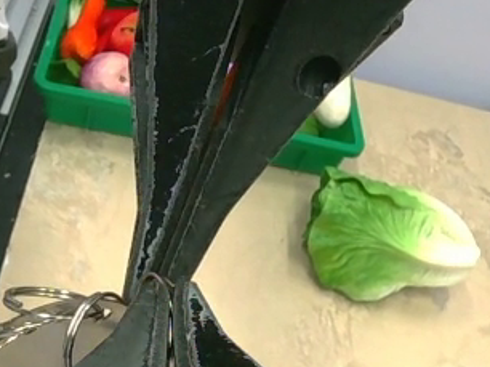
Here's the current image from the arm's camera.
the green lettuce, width 11.8cm
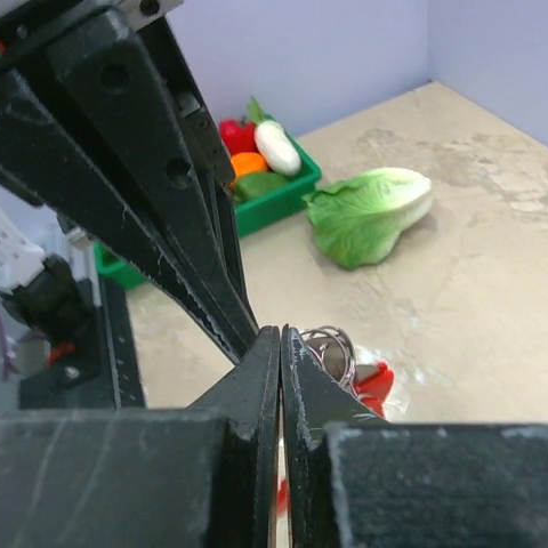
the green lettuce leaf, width 11.3cm
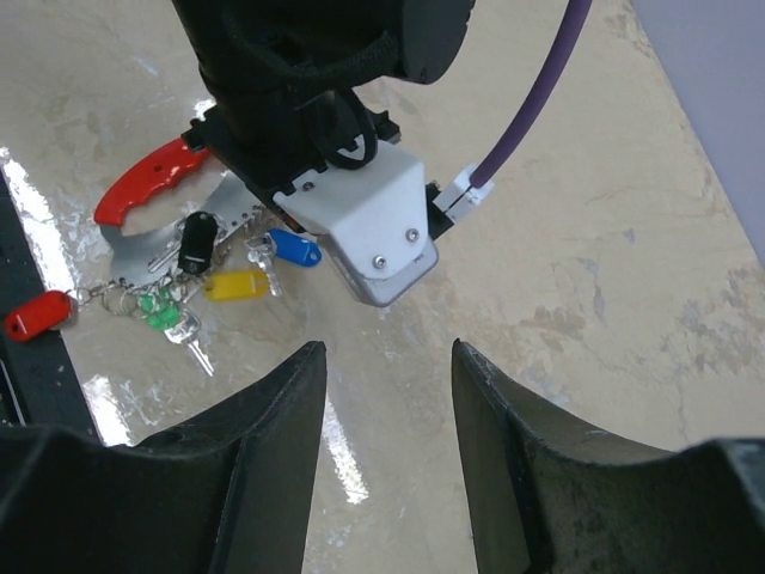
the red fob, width 2.2cm
